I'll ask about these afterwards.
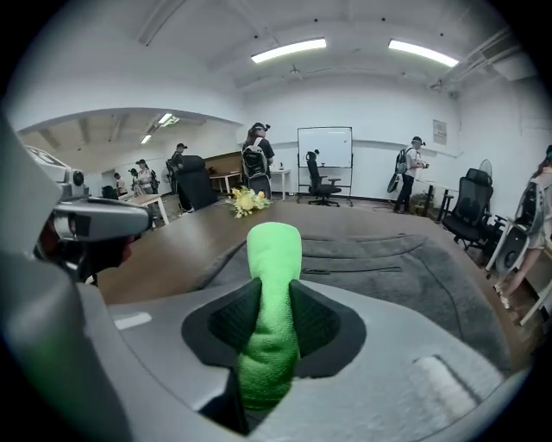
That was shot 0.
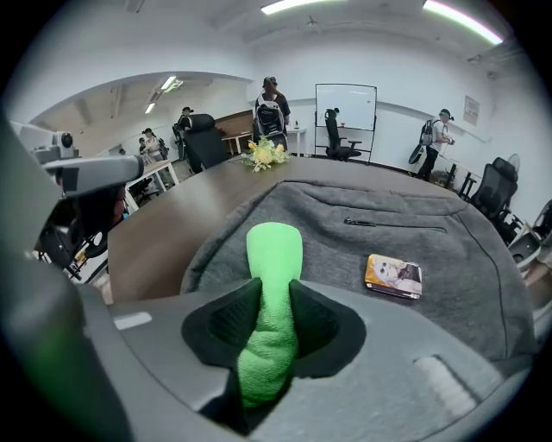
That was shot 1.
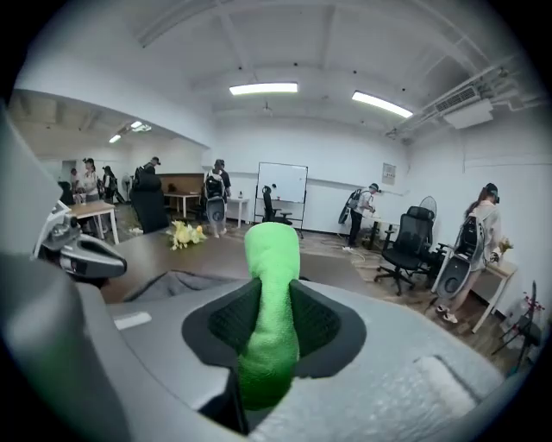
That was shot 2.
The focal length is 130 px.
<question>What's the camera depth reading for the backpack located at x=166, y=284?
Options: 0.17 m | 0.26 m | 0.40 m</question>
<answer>0.26 m</answer>
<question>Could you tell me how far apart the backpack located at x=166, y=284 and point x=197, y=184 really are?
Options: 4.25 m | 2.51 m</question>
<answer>4.25 m</answer>
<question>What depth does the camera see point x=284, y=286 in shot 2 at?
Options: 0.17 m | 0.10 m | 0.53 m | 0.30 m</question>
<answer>0.10 m</answer>
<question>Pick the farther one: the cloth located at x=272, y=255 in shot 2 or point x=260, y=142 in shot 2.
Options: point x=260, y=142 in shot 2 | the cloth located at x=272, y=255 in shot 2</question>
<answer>point x=260, y=142 in shot 2</answer>
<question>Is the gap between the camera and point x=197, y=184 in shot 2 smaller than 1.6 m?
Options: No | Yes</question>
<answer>No</answer>
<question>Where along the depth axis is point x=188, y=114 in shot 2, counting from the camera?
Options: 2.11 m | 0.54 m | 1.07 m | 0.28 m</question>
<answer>2.11 m</answer>
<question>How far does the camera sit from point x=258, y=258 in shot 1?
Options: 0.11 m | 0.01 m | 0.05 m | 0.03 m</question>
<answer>0.11 m</answer>
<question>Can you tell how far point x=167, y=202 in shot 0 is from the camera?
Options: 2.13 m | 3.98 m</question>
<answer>3.98 m</answer>
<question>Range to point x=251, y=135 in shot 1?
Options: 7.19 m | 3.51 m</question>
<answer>3.51 m</answer>
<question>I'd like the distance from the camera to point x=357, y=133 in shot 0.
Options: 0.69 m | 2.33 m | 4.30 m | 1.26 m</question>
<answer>2.33 m</answer>
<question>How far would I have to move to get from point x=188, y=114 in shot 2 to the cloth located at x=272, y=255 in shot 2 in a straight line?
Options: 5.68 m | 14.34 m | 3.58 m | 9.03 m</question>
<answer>3.58 m</answer>
